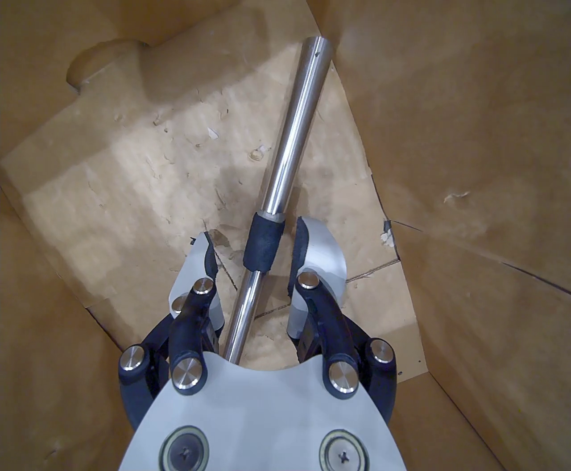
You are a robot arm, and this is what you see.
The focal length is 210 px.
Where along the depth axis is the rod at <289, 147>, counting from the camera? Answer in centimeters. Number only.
11.5
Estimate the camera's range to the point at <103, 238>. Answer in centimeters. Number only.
13.5
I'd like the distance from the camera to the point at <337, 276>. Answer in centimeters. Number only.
9.3
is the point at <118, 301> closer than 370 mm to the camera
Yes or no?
yes
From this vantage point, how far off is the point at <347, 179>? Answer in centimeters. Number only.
12.9
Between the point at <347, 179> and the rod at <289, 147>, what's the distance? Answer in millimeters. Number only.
42
